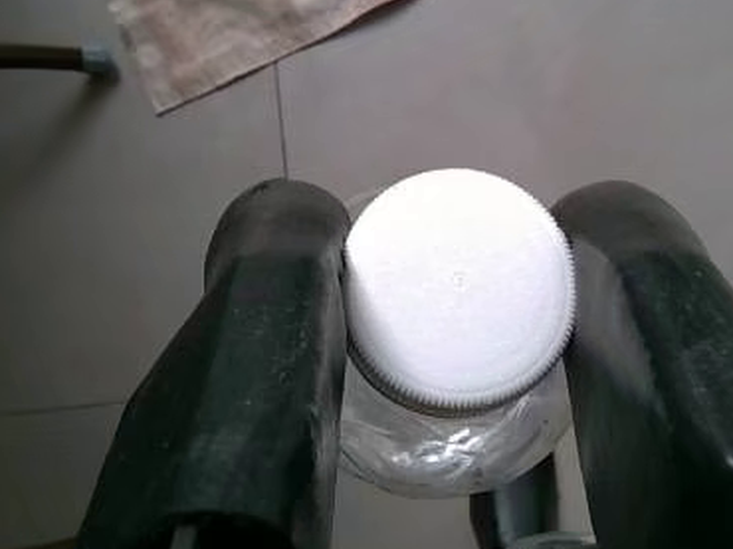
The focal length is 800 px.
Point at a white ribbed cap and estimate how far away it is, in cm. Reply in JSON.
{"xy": [458, 262], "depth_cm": 8.9}
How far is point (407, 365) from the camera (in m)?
0.084
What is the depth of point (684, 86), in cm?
69.8
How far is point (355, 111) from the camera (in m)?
0.710
